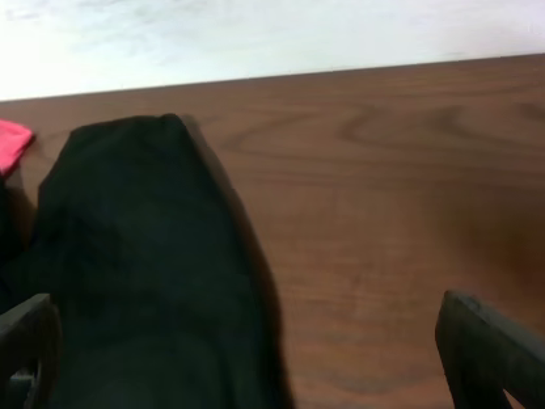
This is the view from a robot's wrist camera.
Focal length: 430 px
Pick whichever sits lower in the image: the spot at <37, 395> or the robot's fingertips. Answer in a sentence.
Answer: The spot at <37, 395> is lower in the image.
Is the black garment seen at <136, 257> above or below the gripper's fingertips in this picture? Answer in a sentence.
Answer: In the picture, the black garment seen at <136, 257> is above the gripper's fingertips.
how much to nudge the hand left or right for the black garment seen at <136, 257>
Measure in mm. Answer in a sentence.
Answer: The lateral move that lines the hand up with the black garment seen at <136, 257> is 114 mm left.
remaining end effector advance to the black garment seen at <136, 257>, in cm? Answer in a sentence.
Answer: Counting only the direction the gripper points, the black garment seen at <136, 257> is ahead of the jaw tips by 29.0 cm.
